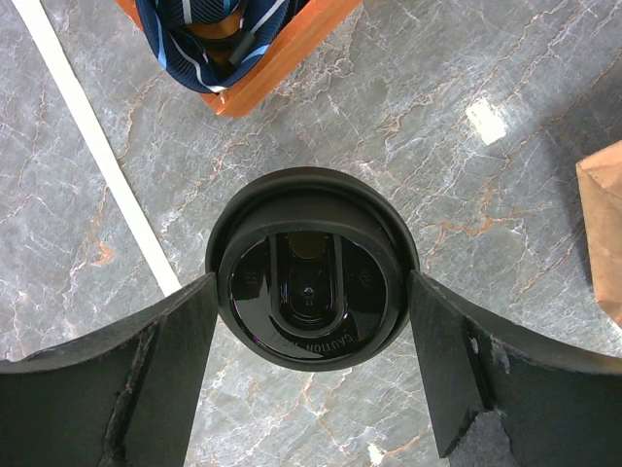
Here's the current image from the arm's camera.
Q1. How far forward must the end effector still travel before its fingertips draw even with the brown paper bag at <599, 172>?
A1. About 7.4 cm.

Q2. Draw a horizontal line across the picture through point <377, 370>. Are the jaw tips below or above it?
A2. Above.

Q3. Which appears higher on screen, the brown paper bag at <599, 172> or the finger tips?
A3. The brown paper bag at <599, 172>.

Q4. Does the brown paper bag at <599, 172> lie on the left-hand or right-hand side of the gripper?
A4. Right.

